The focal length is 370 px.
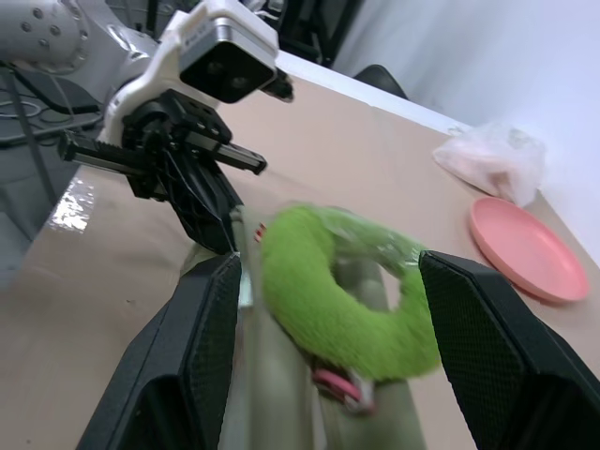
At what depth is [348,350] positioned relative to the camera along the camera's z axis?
0.13 m

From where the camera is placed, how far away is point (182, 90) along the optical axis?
8.07 inches

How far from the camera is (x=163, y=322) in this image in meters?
0.07

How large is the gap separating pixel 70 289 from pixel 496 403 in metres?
0.27

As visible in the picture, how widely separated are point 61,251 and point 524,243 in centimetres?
60.4

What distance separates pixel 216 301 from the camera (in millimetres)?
76

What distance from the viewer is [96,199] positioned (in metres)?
0.32

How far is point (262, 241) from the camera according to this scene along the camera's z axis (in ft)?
0.51

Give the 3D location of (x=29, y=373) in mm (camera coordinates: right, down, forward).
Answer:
(-156, 86, 215)

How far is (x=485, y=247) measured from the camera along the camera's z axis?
0.50 m

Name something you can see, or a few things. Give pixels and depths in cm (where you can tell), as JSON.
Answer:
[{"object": "pink ring", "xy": [336, 382]}, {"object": "plush", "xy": [348, 299], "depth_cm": 14.2}]

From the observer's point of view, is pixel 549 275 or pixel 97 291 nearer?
pixel 97 291

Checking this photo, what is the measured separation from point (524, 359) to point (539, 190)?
0.82 meters

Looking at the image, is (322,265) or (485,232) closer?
(322,265)

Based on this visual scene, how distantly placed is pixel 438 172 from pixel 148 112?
547 millimetres

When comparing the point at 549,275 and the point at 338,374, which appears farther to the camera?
the point at 549,275

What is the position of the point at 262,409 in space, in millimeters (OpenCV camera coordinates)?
(-12, 63, 127)

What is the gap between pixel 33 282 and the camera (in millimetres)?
252
